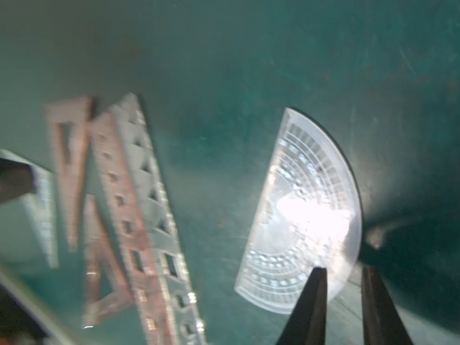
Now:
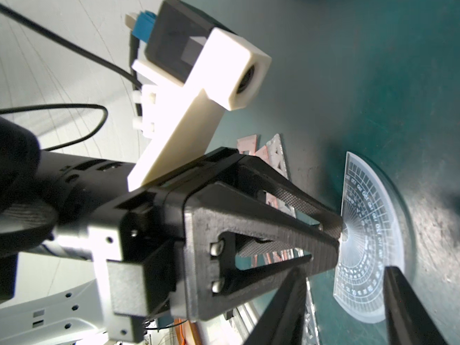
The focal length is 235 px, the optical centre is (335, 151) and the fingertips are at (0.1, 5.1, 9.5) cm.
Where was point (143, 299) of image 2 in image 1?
out of view
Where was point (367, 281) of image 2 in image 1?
[298, 269]
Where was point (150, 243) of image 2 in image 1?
out of view
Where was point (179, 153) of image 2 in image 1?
out of view
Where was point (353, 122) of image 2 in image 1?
[262, 77]
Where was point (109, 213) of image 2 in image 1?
out of view
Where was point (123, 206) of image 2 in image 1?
out of view
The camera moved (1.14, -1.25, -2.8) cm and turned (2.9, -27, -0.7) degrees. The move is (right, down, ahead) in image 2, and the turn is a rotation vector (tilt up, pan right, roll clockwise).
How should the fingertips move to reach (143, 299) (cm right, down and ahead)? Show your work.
In image 1: out of view, so can't triangulate
Estimated depth ~ 9.7 cm
Right of the camera ~ -8.0 cm
Down from the camera ~ 5.7 cm
Offset = (right, down, depth) - fingertips = (-8.0, 5.7, 9.7) - (0.1, 5.1, 9.5) = (-8.1, 0.6, 0.2) cm
Between the fingers? no
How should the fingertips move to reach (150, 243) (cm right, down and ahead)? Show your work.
In image 1: out of view, so can't triangulate
Estimated depth ~ 10.4 cm
Right of the camera ~ -8.2 cm
Down from the camera ~ 3.8 cm
Offset = (right, down, depth) - fingertips = (-8.2, 3.8, 10.4) - (0.1, 5.1, 9.5) = (-8.3, -1.3, 0.9) cm
Between the fingers? no
